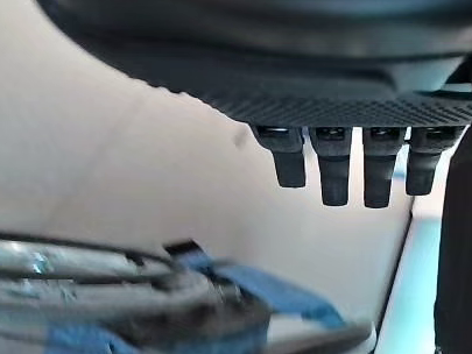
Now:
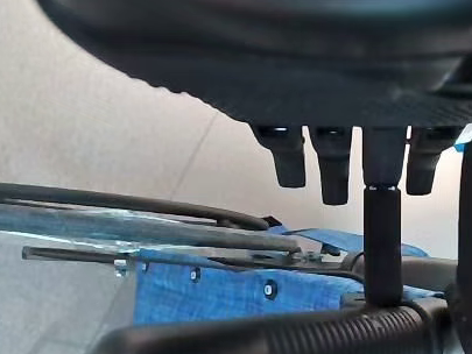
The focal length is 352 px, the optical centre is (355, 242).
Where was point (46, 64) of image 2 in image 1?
out of view
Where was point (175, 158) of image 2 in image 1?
[89, 176]
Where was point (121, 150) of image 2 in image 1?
[29, 168]
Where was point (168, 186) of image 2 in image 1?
[80, 204]
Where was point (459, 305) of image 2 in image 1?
on the gripper
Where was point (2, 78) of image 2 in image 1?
out of view
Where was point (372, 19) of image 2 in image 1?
on the gripper
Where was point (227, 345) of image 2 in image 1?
out of view
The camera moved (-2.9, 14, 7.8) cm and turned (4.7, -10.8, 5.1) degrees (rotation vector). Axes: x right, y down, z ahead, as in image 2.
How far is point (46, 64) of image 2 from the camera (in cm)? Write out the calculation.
In image 1: out of view, so can't triangulate
Depth by eye ≈ 55.8 cm
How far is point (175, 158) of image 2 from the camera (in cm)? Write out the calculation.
In image 1: (89, 176)
Lens distortion: small
With the camera's turn undone = (89, 176) rotated by (-4.7, 10.8, -5.1) degrees = (180, 229)
Parallax in y = 229 − 158 = 71 px
Pixels from centre = 229 − 242 = -13 px
Depth = (focal length × move down − pixels from centre × move ahead) / parallax = (352 × 14 − (-13) × 7.8) / 71 = (4928 − (-101.4)) / 71 = 5029.4 / 71 = 70.8 cm
